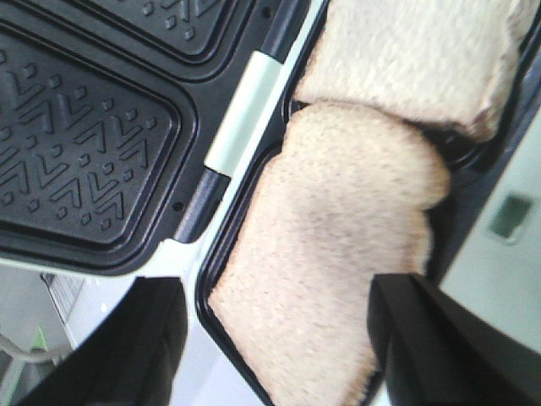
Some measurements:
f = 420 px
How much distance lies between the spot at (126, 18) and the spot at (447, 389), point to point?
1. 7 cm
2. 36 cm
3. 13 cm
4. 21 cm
4.
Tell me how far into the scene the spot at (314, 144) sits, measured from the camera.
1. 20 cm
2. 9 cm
1.
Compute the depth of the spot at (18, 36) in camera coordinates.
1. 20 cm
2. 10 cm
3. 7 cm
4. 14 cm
1.
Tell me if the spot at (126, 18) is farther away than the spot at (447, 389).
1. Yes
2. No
1.
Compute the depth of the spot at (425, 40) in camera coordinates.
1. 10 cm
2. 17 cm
2.
